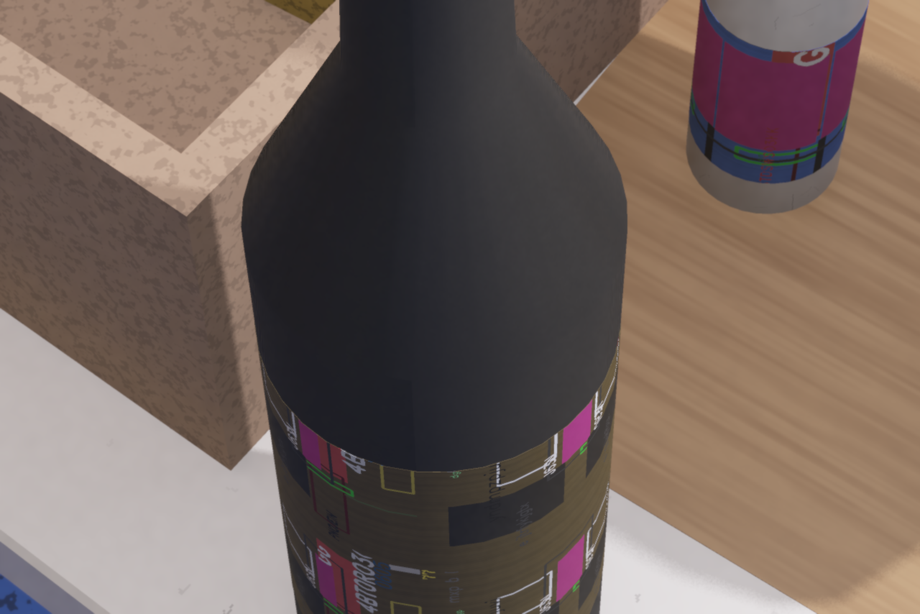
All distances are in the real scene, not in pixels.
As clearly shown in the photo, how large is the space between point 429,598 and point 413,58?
0.543ft

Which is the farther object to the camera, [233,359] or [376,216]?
[233,359]

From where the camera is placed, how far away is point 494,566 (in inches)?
23.05

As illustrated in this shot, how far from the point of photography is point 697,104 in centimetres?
73.9

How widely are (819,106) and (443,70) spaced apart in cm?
26.7

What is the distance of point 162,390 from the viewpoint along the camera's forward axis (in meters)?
0.706

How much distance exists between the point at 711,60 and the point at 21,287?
19.2 centimetres

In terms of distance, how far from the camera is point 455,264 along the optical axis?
501mm

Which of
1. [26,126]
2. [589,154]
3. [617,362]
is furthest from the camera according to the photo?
[26,126]

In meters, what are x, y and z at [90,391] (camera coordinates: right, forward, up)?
(-0.099, 0.730, -0.023)

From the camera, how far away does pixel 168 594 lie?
27.49 inches

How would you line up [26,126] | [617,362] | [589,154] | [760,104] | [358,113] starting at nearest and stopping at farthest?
1. [358,113]
2. [589,154]
3. [617,362]
4. [26,126]
5. [760,104]

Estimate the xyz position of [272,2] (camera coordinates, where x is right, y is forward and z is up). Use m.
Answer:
(-0.054, 0.791, 0.088)

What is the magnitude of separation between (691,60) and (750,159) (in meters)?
0.060

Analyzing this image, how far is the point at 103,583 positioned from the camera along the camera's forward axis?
0.700 meters

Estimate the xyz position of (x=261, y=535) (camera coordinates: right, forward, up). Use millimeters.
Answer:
(-52, 707, -59)

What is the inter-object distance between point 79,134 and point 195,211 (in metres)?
0.035

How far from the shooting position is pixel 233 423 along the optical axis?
0.701 metres

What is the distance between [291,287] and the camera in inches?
20.37

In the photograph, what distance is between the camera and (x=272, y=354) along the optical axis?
1.783ft

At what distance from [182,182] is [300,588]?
0.099m

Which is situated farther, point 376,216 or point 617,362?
point 617,362

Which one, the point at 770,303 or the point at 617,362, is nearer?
the point at 617,362
